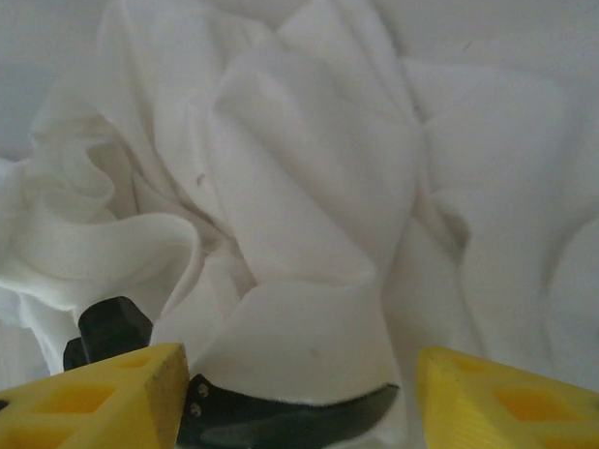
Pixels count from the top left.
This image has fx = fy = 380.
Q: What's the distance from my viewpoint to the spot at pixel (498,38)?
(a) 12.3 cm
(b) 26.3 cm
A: (a)
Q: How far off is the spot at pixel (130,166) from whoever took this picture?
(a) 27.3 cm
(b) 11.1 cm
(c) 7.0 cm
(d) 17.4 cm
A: (d)
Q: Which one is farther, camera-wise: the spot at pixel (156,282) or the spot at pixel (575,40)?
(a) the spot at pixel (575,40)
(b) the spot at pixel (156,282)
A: (b)
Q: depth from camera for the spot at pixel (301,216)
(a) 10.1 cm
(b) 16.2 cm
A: (a)
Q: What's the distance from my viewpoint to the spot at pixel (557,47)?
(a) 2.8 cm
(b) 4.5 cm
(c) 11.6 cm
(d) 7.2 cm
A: (c)
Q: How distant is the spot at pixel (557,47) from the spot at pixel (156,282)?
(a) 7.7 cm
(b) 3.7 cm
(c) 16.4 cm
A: (c)
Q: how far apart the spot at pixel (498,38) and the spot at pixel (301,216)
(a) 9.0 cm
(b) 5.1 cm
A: (a)
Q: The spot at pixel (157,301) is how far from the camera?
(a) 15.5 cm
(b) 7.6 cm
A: (a)
